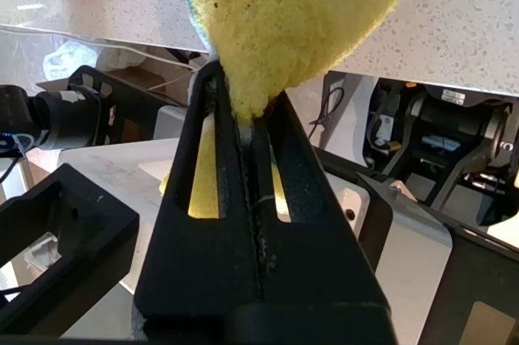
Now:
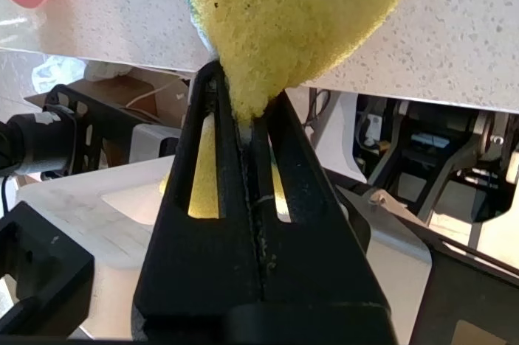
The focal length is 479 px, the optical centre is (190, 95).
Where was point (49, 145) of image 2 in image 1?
[73, 123]
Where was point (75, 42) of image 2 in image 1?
[106, 23]
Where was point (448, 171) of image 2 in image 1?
[457, 173]
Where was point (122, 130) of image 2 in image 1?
[146, 111]
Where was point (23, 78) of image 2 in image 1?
[34, 65]
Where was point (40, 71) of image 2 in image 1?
[52, 59]
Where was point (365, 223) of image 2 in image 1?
[385, 208]
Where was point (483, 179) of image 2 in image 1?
[491, 185]
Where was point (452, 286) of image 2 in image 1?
[471, 268]
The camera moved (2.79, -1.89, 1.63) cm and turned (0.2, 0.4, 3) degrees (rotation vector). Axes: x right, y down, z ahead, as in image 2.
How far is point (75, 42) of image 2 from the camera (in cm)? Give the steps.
Match in image 1: (106, 23)
Lens distortion: small
With the camera's turn undone = (106, 23) rotated by (-0.2, -0.4, -3) degrees = (99, 29)
Parallax in x = 99 - 75 = 24 px
Pixels from centre = 99 - 190 = -91 px
Depth = (focal length * move right - pixels from centre * move ahead) / parallax = (479 * 2.79 - (-91) * 1.63) / 24 = (1336.41 - (-148.33)) / 24 = 1484.74 / 24 = 61.9 cm
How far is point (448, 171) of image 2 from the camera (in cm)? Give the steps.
Match in image 1: (457, 173)
Lens distortion: small
With the camera's turn undone = (457, 173) rotated by (-0.2, -0.4, -3) degrees = (457, 160)
Parallax in y = 160 - 171 = -11 px
Pixels from centre = 160 - 95 = 65 px
Depth = (focal length * move down - pixels from centre * move ahead) / parallax = (479 * (-1.89) - 65 * 1.63) / (-11) = (-905.31 - 105.95) / (-11) = -1011.26 / (-11) = 91.9 cm
